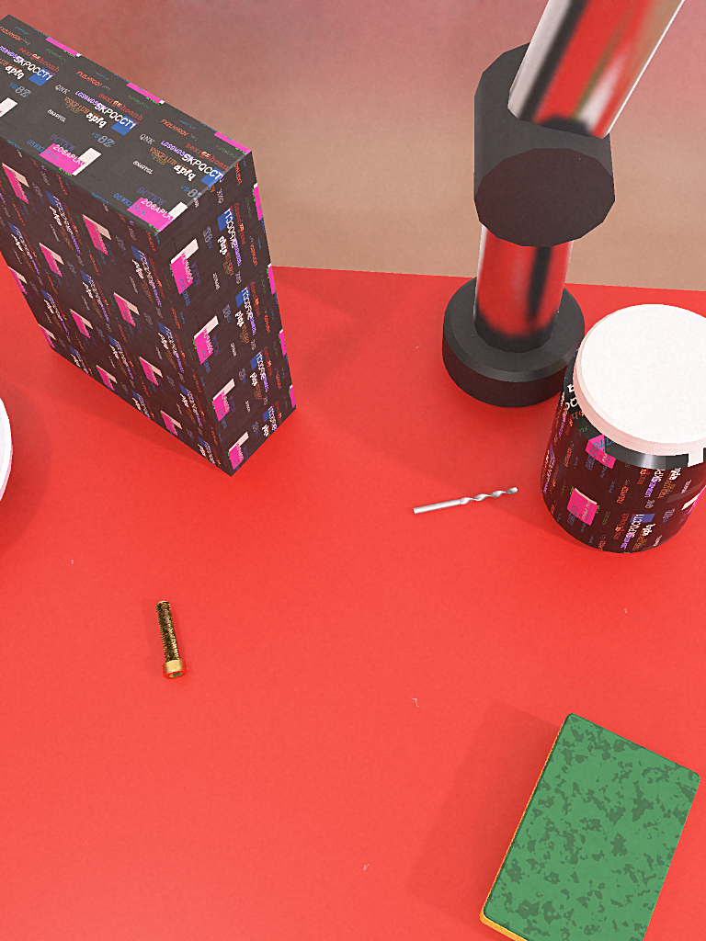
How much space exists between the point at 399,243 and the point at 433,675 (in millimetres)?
390

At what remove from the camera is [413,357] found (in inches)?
24.17

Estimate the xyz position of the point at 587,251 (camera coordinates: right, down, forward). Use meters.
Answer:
(0.181, -0.169, 0.767)

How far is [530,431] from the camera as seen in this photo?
585 mm

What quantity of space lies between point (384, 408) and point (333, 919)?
11.06 inches

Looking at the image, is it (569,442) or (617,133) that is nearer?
(569,442)

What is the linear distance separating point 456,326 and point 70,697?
0.296 m

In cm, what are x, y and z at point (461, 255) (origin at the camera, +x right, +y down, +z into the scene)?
(8.5, -17.0, 78.7)

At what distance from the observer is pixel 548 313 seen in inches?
21.44

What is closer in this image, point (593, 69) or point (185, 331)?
point (593, 69)

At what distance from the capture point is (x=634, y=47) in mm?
390

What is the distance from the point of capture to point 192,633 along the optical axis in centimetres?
53.3

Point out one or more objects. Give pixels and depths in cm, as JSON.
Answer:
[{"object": "sponge", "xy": [591, 841], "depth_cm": 44.5}, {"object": "jar", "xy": [630, 430], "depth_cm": 44.5}]

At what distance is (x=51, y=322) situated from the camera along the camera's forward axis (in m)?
0.586

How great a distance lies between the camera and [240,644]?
529 mm

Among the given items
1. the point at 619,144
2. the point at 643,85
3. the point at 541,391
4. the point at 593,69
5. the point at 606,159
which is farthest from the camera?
the point at 619,144

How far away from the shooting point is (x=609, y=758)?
1.517 feet

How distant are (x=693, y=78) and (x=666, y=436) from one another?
30.0 centimetres
